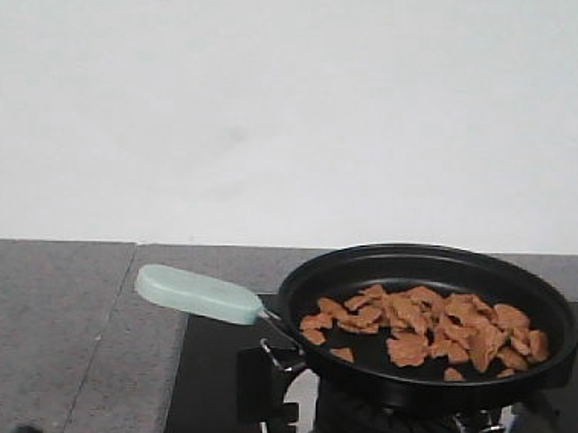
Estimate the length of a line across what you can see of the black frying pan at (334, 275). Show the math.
Actual size ~ 22.0 cm
Opposite edges: (138, 282), (574, 354)
Apparent size = sqrt((574 - 138)**2 + (354 - 282)**2) = 442 px
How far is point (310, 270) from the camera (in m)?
0.47
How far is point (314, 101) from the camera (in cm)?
63.4
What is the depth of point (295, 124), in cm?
64.3
